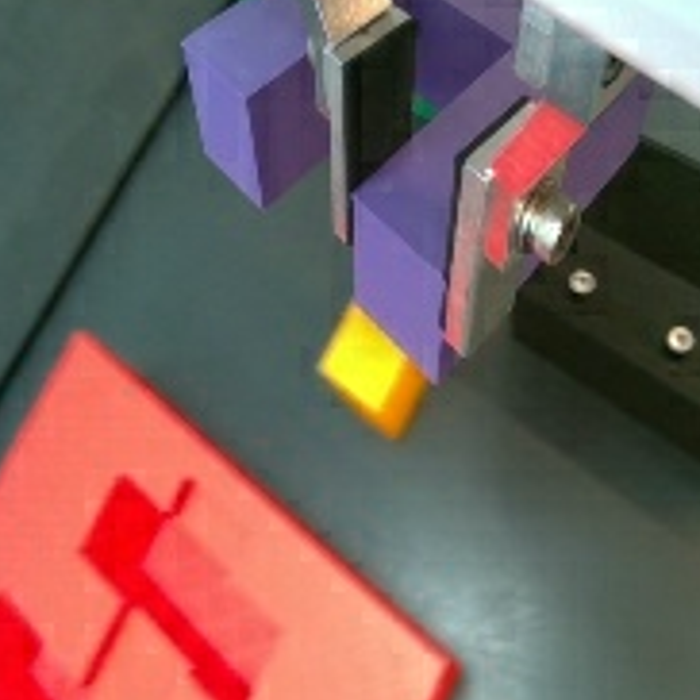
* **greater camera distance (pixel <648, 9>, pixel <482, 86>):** pixel <482, 86>
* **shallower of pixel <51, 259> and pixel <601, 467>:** pixel <601, 467>
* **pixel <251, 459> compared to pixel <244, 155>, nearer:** pixel <244, 155>
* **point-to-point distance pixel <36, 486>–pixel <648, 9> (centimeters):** 31.7
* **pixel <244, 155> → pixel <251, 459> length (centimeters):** 17.4
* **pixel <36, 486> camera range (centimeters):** 30.7
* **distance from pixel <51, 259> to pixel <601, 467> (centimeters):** 35.0
